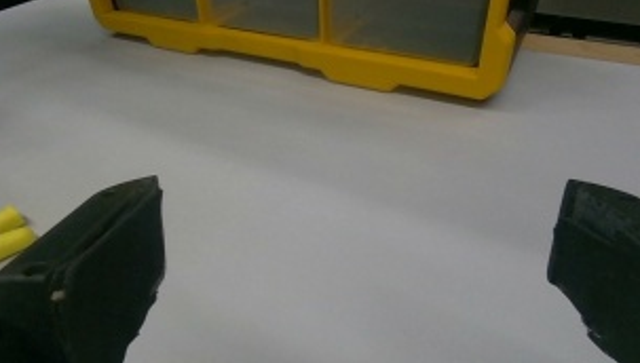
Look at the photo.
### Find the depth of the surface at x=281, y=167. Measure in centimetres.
27.7cm

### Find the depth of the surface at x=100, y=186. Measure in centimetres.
26.9cm

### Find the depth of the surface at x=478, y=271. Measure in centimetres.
21.0cm

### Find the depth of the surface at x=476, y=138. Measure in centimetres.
29.4cm

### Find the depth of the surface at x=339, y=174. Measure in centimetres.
27.0cm

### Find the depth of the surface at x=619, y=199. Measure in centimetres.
8.0cm

